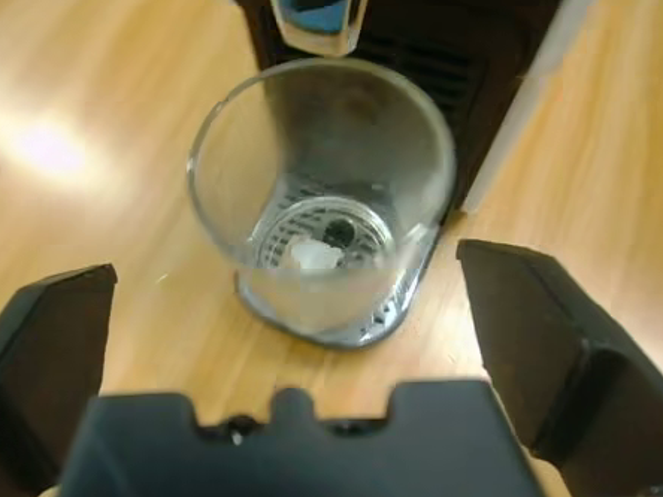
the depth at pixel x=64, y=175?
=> 258 mm
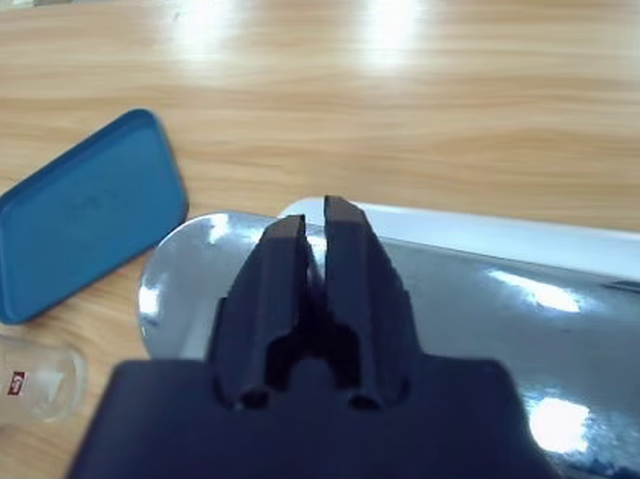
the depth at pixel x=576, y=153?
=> 327 mm
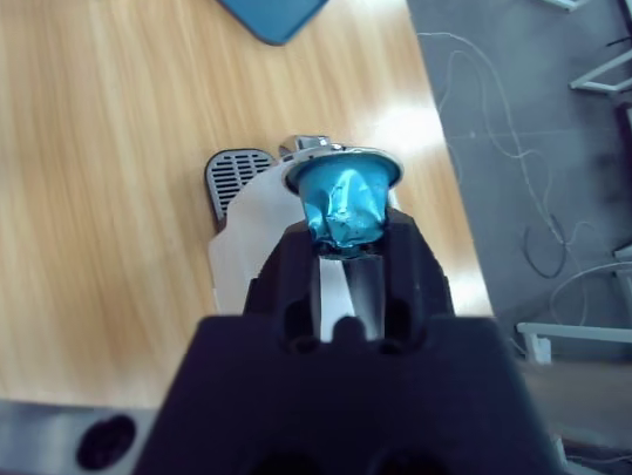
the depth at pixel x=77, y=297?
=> 324 mm
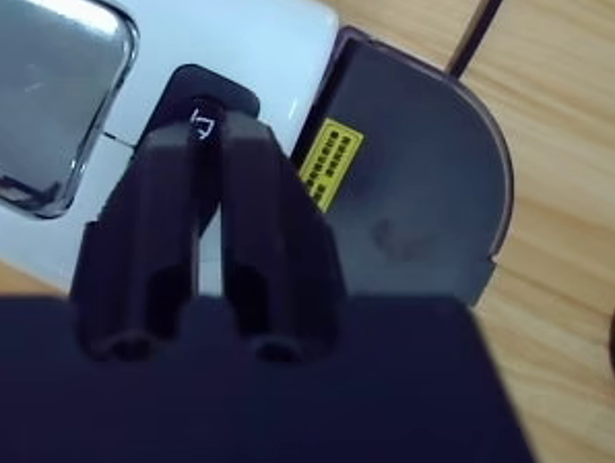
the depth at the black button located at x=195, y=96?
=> 126 mm
